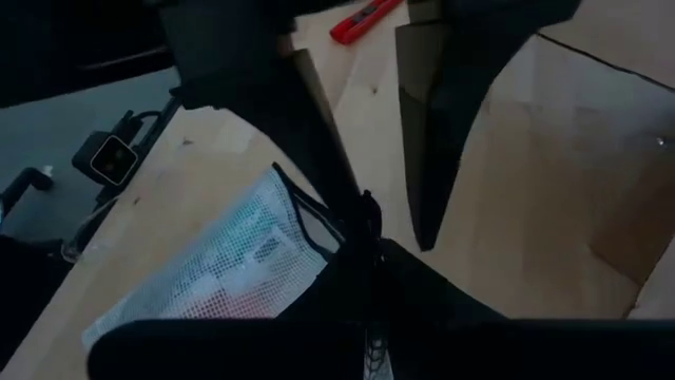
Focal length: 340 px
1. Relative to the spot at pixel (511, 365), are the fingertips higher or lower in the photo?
higher
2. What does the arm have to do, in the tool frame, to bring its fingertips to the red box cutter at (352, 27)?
right: 0.8 cm; up: 10.2 cm; forward: 43.2 cm
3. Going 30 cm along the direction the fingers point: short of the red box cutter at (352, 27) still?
yes
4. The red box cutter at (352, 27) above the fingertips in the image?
yes
